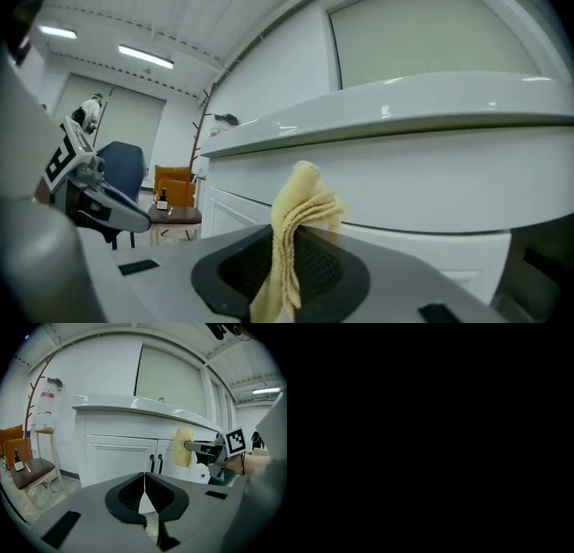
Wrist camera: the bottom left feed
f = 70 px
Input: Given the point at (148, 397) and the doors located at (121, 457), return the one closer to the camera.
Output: The doors located at (121, 457)
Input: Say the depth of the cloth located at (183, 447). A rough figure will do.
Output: 0.23 metres
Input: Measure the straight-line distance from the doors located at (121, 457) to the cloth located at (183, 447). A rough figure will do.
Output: 0.24 metres
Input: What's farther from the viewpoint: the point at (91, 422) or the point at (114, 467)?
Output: The point at (114, 467)
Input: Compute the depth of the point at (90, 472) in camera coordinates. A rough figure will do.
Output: 0.23 metres
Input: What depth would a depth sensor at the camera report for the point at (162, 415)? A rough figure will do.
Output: 0.25 metres
